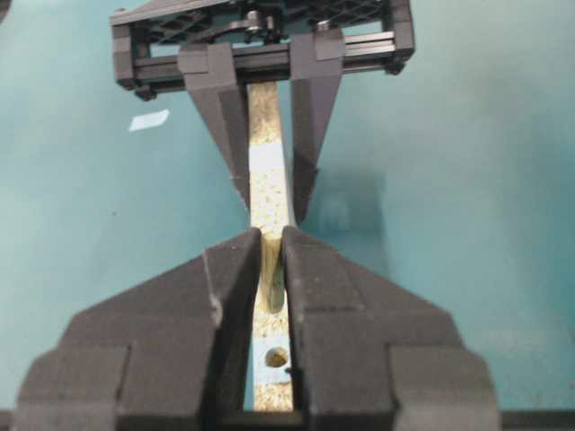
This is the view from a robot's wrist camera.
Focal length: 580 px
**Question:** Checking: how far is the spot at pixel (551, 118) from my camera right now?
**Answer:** 14.1 in

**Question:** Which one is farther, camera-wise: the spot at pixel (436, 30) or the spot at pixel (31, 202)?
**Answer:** the spot at pixel (436, 30)

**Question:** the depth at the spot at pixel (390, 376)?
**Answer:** 3.1 in

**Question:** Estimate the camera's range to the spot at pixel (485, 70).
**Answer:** 16.4 in

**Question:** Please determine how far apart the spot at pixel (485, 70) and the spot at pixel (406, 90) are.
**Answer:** 2.3 in

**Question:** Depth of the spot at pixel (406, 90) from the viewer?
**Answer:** 16.5 in

